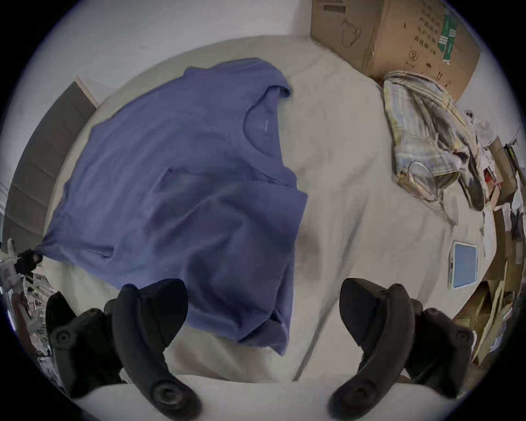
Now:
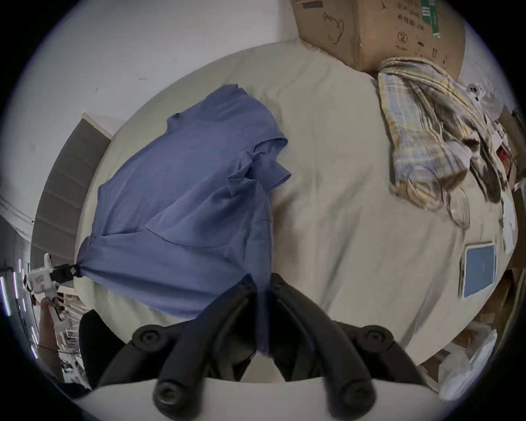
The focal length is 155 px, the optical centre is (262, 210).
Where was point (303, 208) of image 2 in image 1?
[315, 180]
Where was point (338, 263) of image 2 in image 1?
[350, 236]
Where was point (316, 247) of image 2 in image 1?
[329, 219]
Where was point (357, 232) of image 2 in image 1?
[366, 209]
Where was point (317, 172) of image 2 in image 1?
[329, 149]
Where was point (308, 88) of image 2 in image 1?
[319, 79]
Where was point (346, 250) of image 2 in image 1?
[357, 225]
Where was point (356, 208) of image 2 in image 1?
[364, 187]
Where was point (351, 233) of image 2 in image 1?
[361, 209]
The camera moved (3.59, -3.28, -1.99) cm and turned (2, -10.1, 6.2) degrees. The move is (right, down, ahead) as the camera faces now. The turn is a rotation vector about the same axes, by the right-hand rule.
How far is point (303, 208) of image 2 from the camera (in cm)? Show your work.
Match in image 1: (315, 180)
Lens distortion: small
Without the rotation = (315, 180) rotated by (-2, 10.1, -6.2) degrees = (344, 176)
Disparity in x = 344 - 303 = 41 px
Pixels from centre = 344 - 262 = 82 px
Depth = (focal length × move right - pixels from centre × move ahead) / disparity = (155 × 3.59 - 82 × (-1.99)) / 41 = (556.45 - (-163.18)) / 41 = 719.63 / 41 = 17.6 cm
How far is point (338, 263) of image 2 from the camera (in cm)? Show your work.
Match in image 1: (350, 236)
Lens distortion: too large to triangulate
Depth by eye ≈ 13.8 cm
